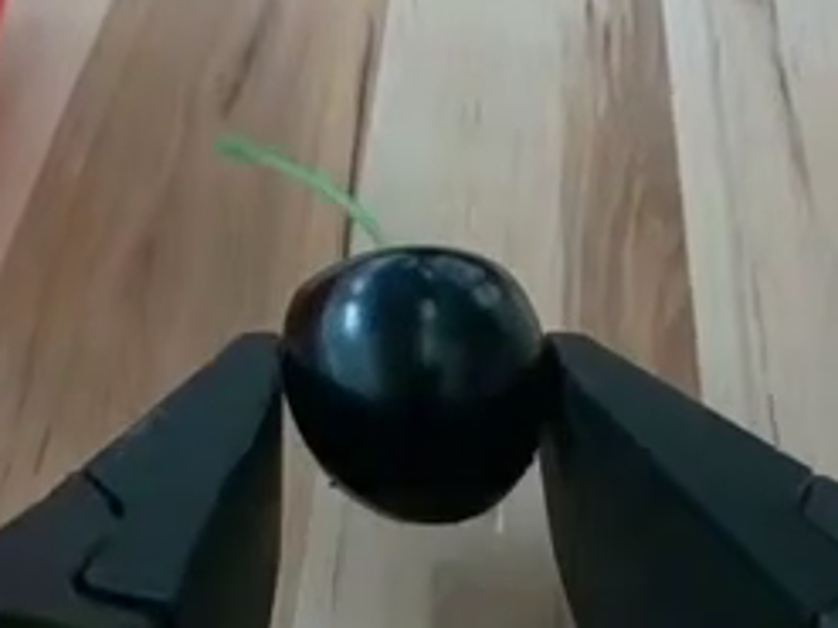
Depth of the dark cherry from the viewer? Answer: 3.7 in from the camera.
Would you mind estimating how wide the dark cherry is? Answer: Around 0.9 in across.
